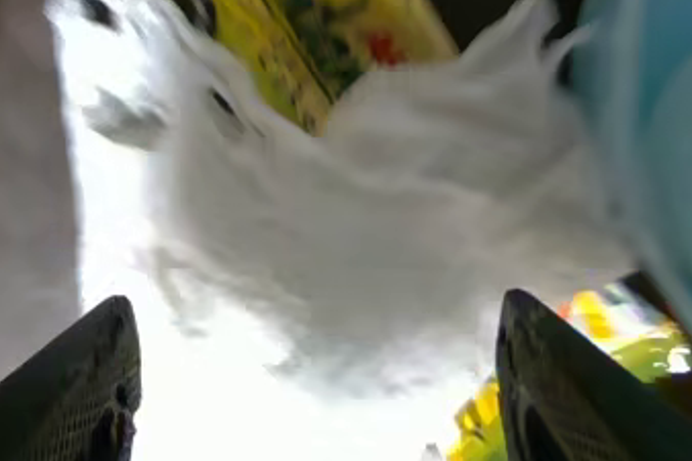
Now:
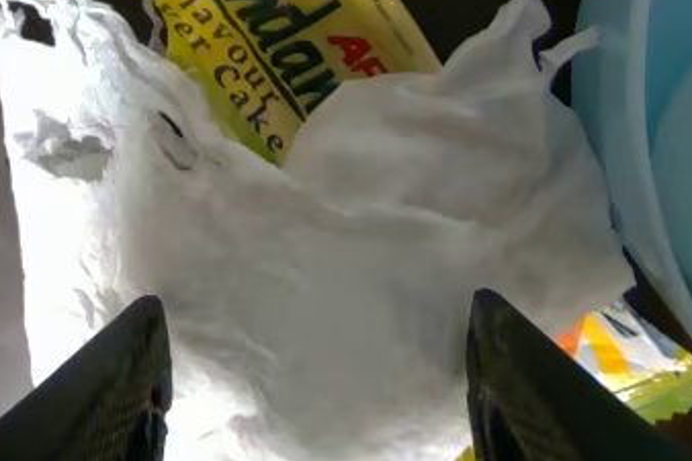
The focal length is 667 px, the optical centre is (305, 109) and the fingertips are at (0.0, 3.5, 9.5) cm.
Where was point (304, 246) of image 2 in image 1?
[335, 211]
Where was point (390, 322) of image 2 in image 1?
[410, 280]
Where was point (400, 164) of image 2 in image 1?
[420, 143]
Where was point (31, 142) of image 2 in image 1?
[94, 114]
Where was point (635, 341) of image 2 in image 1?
[621, 308]
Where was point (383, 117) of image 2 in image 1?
[404, 102]
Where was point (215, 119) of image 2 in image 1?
[260, 97]
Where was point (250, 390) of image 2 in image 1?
[282, 336]
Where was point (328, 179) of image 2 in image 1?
[357, 153]
